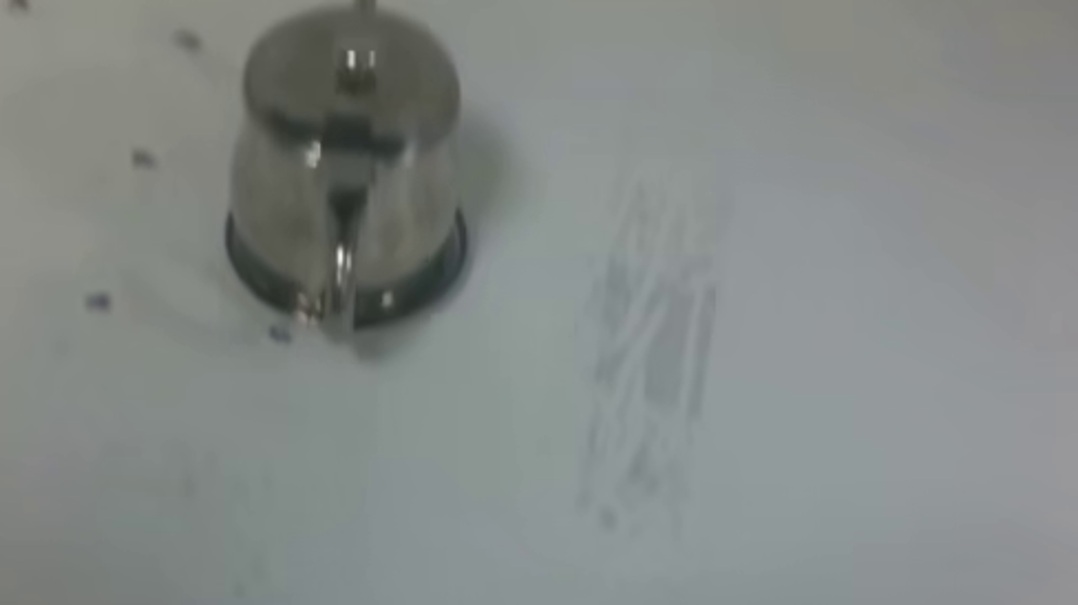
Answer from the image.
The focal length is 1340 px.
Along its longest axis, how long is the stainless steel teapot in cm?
11.7
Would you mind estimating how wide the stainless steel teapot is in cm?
7.3
